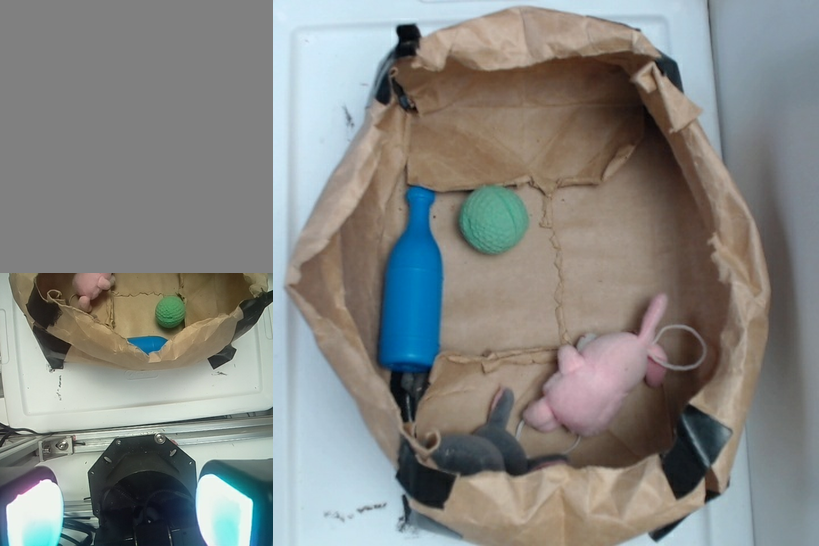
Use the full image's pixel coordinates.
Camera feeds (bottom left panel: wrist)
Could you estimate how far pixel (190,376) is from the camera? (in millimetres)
Maybe 273 millimetres.
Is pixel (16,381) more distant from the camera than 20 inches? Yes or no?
No
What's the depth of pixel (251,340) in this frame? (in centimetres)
27.6 centimetres or so.
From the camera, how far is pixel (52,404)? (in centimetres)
About 27.0 centimetres from the camera.
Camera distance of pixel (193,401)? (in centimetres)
It's roughly 27.0 centimetres from the lens.
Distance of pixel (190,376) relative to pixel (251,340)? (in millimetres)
Best guess: 107 millimetres.
